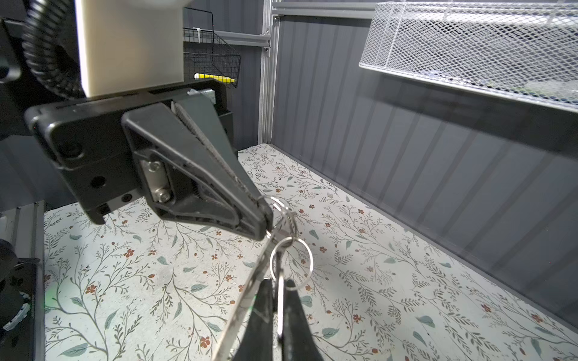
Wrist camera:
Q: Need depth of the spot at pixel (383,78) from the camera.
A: Roughly 53.2 centimeters from the viewpoint.
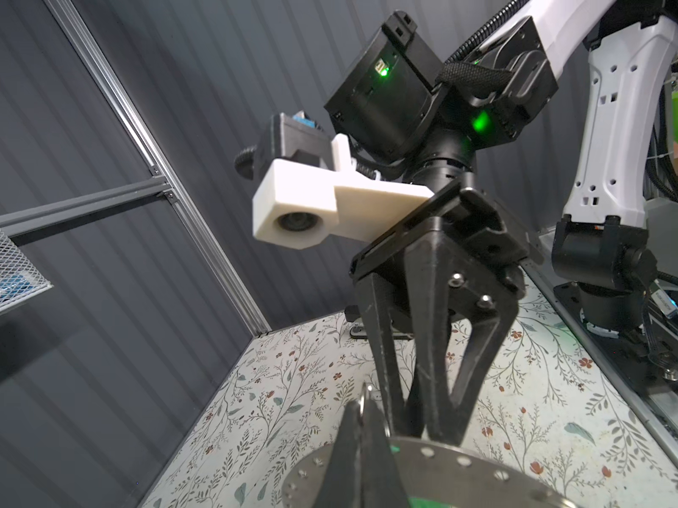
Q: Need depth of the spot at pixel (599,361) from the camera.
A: Roughly 32.8 centimeters from the viewpoint.
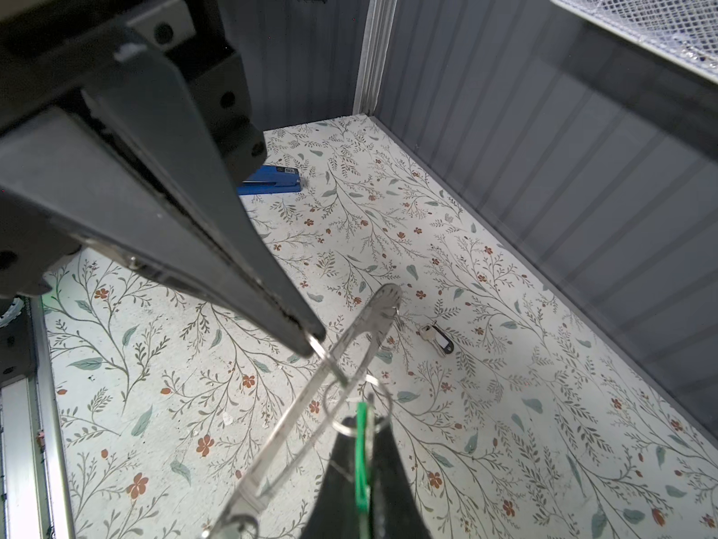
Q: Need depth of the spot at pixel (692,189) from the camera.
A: Roughly 39.4 centimeters from the viewpoint.
